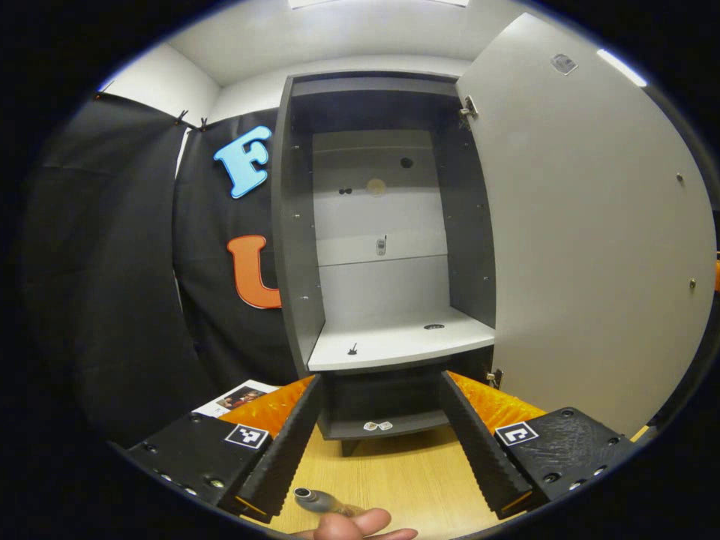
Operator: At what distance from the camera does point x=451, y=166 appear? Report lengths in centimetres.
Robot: about 49.6 centimetres
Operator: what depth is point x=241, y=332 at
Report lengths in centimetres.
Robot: about 78.3 centimetres
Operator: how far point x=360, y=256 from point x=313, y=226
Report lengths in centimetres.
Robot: about 14.7 centimetres
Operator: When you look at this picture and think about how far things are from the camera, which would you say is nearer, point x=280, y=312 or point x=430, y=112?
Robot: point x=430, y=112
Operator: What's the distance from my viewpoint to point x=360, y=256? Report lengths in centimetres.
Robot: about 60.7 centimetres
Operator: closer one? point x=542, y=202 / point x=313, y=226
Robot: point x=542, y=202
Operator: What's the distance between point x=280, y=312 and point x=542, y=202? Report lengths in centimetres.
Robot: about 79.2 centimetres
